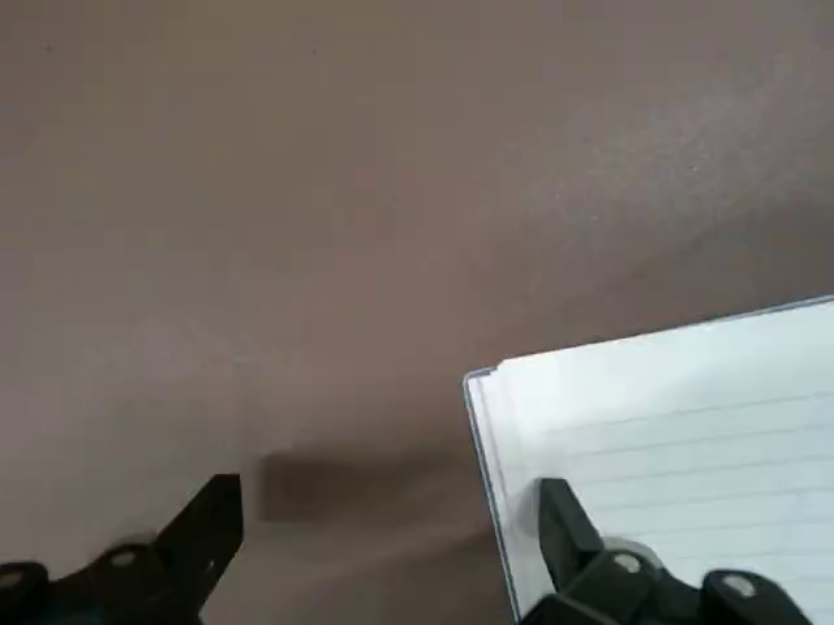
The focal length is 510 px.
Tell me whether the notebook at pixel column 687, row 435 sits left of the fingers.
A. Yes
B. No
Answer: B
